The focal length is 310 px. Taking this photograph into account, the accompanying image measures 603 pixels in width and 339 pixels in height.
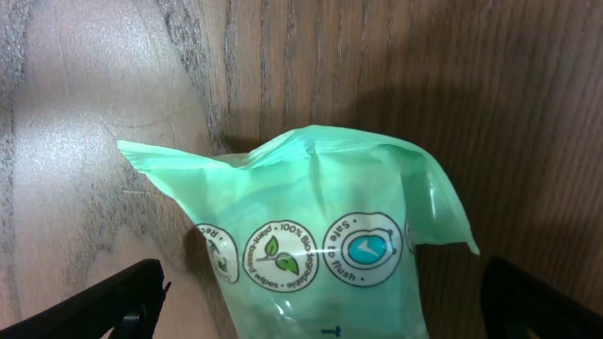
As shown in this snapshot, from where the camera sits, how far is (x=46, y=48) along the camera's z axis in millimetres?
84

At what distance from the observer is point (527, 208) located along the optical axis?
4.17 inches

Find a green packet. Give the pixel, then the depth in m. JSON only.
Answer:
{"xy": [311, 217], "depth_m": 0.057}

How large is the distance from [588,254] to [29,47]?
0.641 ft

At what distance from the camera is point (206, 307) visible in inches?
4.41

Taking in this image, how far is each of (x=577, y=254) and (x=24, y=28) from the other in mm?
193

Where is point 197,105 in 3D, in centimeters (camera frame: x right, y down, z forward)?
(-3.1, -1.9, 9.0)

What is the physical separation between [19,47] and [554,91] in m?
0.16

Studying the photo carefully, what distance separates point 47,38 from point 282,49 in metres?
0.06

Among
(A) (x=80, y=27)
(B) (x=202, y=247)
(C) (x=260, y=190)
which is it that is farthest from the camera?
(B) (x=202, y=247)

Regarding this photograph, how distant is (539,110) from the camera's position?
0.10 m

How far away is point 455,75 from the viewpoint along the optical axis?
91 mm

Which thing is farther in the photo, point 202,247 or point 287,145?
point 202,247

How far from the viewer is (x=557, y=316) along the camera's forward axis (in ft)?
0.21

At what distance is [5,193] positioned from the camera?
95mm

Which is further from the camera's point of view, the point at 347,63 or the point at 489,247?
the point at 489,247

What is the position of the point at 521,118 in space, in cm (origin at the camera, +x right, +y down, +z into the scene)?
(6.9, -1.6, 9.6)

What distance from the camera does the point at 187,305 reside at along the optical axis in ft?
0.37
